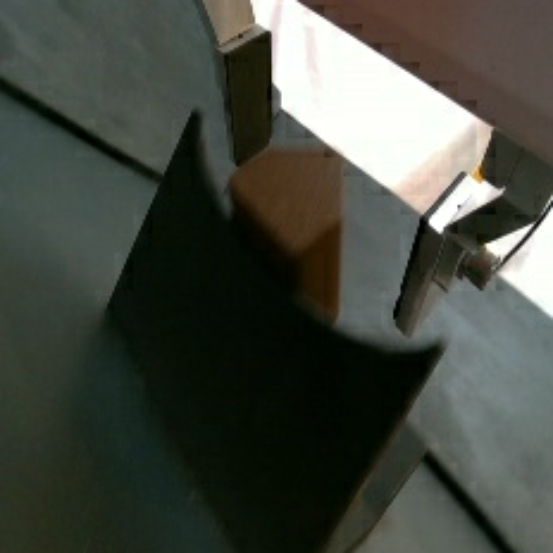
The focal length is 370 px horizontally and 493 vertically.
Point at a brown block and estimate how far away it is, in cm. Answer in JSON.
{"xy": [287, 206], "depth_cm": 12.3}
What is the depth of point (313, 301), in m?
0.13
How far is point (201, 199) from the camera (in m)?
0.14
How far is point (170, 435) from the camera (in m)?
0.13
